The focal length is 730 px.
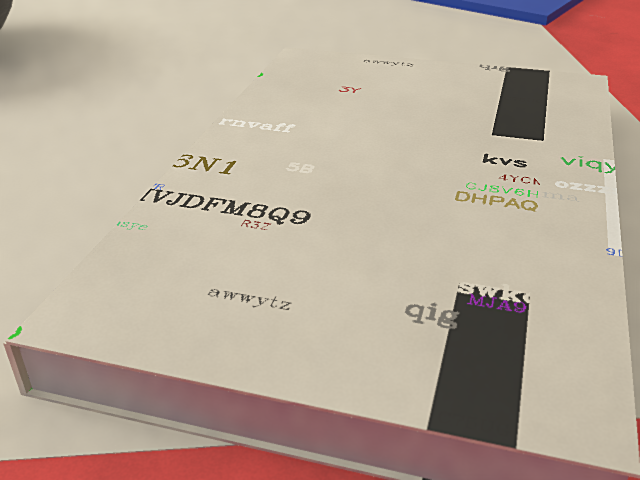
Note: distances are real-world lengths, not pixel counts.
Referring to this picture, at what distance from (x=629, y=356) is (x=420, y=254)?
63 millimetres

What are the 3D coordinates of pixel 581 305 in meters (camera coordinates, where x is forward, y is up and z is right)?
(0.192, -0.017, 0.069)

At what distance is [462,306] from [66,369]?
10.4 centimetres

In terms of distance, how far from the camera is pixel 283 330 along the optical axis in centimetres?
18.6

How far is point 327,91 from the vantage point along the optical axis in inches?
12.31

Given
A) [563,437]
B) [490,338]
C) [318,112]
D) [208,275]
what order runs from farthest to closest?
[318,112], [208,275], [490,338], [563,437]

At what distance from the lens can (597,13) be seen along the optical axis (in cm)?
46.1

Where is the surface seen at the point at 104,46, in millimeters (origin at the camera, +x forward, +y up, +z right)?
(421, 112, -125)

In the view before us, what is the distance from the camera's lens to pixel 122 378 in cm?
18.2

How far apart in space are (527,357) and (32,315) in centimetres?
12.7

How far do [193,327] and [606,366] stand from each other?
102 mm

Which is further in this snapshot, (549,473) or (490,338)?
(490,338)

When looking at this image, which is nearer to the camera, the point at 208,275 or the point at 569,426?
the point at 569,426

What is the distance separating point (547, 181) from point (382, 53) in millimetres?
185

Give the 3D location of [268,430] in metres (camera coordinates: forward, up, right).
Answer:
(0.177, -0.046, -0.013)

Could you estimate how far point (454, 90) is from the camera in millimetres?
312

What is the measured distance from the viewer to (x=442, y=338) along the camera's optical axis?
0.599ft

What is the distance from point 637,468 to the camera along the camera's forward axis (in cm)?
14.9

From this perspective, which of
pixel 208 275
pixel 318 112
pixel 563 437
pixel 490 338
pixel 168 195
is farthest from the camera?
pixel 318 112

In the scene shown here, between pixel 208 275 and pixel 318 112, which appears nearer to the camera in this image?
pixel 208 275

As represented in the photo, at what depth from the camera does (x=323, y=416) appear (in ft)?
0.553

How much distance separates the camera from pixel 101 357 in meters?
0.179

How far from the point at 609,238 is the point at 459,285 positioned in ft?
0.174
